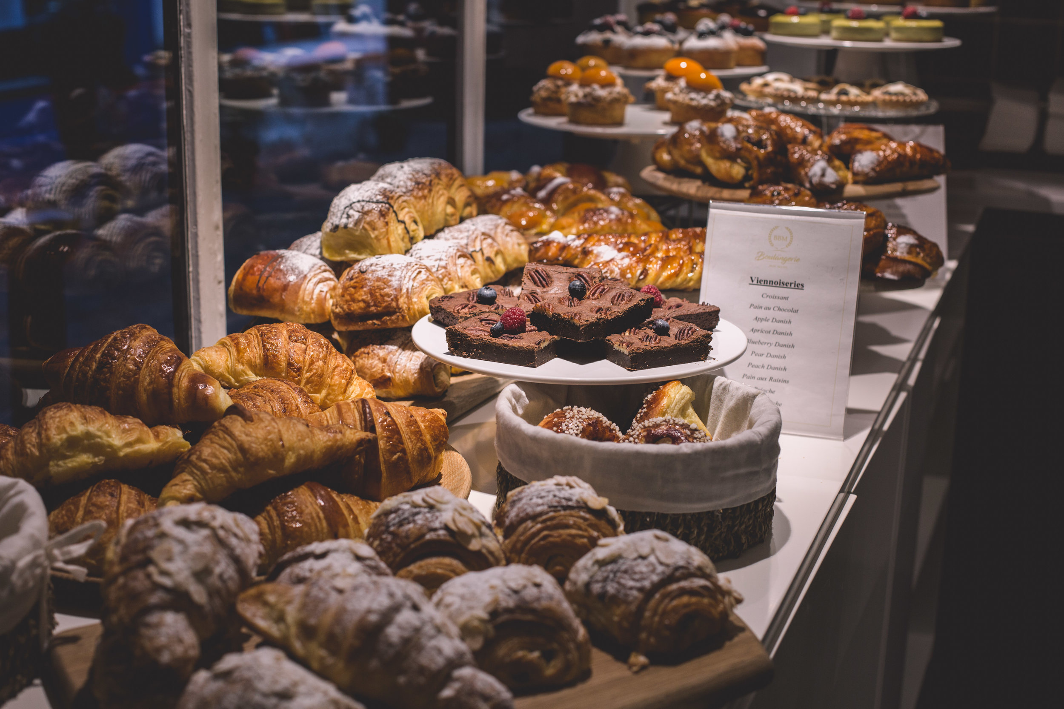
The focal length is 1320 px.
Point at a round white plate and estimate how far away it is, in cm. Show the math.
Location: (577, 370)
Opposite edges: (417, 348), (733, 360)
Size in the image = √((733 - 417)² + (360 - 348)²) = 316 px
Actual size ≈ 24.6 cm
Distance from the camera = focal length × actual size / size in the image = 1320 × 24.6 / 316 = 102.8 cm
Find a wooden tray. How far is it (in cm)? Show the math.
Location: (739, 195)
Opposite edges: (639, 175), (937, 188)
Size in the image = √((937 - 639)² + (188 - 175)²) = 298 px
Actual size ≈ 34.3 cm
Distance from the camera = focal length × actual size / size in the image = 1320 × 34.3 / 298 = 151.9 cm
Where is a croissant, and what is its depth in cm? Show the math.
Location: (261, 455)
Opposite edges: (173, 472), (371, 436)
Size in the image = √((371 - 173)² + (472 - 436)²) = 201 px
Actual size ≈ 13.3 cm
Distance from the camera = focal length × actual size / size in the image = 1320 × 13.3 / 201 = 87.3 cm
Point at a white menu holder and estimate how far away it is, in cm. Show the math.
Location: (788, 304)
Opposite edges: (761, 204), (820, 436)
Size in the image = √((820 - 761)² + (436 - 204)²) = 239 px
Actual size ≈ 20.8 cm
Distance from the camera = focal length × actual size / size in the image = 1320 × 20.8 / 239 = 114.9 cm
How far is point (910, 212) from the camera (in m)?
1.722
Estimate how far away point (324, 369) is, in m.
1.114
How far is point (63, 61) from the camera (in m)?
1.198
